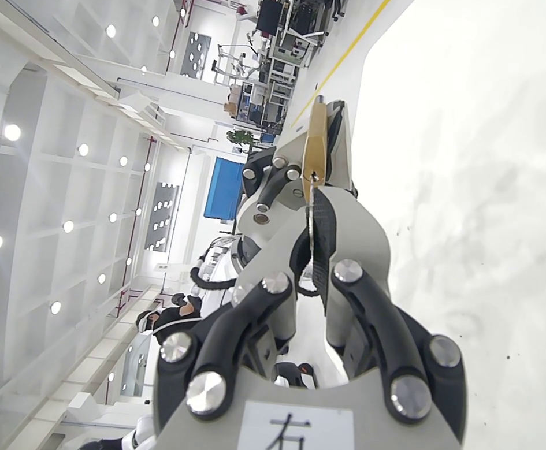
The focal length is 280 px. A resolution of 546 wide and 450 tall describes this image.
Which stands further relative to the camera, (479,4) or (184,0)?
(184,0)

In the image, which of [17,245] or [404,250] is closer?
[404,250]

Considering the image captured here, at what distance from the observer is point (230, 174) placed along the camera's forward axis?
2063 mm

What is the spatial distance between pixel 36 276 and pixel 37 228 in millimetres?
694

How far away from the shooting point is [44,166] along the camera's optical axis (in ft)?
12.122

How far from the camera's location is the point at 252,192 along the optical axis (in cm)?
20.1

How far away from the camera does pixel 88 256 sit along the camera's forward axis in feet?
16.665

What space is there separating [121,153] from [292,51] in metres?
3.777

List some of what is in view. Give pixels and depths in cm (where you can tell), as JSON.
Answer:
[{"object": "silver key", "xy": [310, 218]}, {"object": "padlock", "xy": [315, 145], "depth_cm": 13.4}]

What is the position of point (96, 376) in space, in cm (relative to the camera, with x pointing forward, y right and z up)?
(487.7, -299.2, -258.4)

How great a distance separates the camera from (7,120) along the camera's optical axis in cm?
304.9

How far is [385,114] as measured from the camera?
409mm

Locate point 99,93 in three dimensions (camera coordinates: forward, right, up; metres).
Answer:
(4.162, -2.647, 2.003)

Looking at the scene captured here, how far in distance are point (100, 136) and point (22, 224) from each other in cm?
194.2

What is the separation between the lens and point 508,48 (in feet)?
0.660

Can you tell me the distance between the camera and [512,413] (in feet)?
0.571

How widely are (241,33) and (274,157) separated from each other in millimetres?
6968

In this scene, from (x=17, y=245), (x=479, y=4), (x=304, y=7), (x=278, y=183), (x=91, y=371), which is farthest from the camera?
(x=91, y=371)
